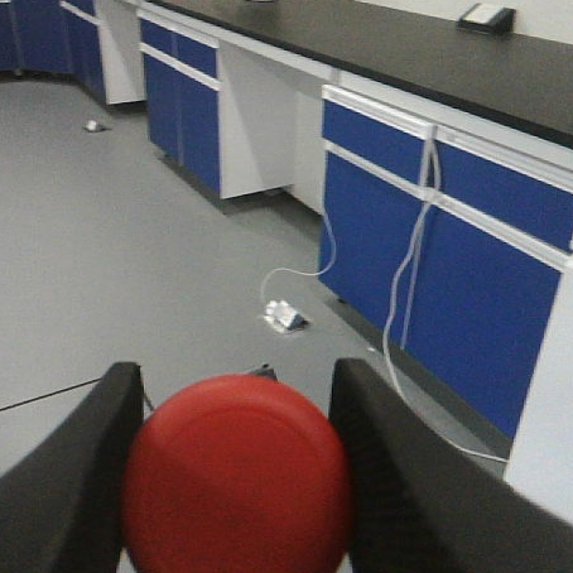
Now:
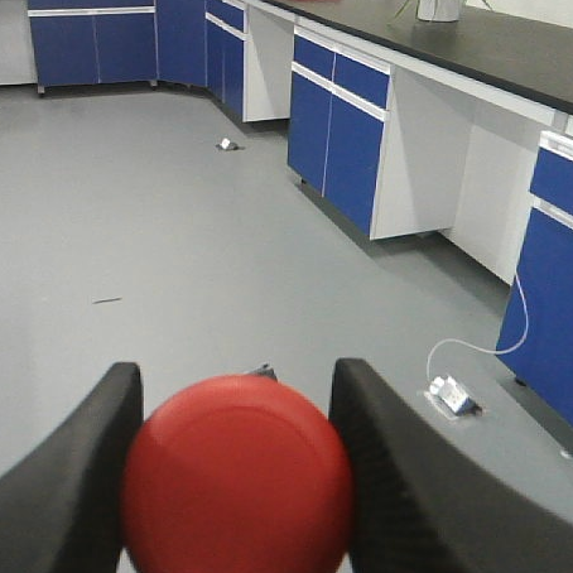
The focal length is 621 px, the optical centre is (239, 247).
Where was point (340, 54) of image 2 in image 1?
[177, 33]
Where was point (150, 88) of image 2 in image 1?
[15, 78]
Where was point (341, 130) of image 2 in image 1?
[188, 104]
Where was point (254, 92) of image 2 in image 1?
[114, 76]
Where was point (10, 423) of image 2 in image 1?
out of view
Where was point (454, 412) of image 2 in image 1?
[287, 327]
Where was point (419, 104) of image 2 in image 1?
[248, 73]
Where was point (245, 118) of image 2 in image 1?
[109, 100]
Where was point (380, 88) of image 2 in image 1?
[211, 61]
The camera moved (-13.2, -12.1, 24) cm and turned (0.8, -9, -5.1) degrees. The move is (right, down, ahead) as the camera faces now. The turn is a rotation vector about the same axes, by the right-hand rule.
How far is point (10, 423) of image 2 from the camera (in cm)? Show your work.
In image 1: out of view, so can't triangulate
Depth by eye ≈ 150.6 cm
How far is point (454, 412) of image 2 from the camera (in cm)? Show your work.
In image 1: (287, 327)
Lens distortion: small
Corrected for the turn = (287, 327) rotated by (-0.8, 9, 5.1) degrees = (379, 346)
Shift in x = 379 - 454 = -75 px
Pixels from centre = 379 - 239 = 140 px
Depth = (focal length × move right - pixels from centre × move ahead) / shift = (621 × (-13.2) - 140 × 24) / (-75) = (-8197.2 - 3360) / (-75) = -11557.2 / (-75) = 154.1 cm
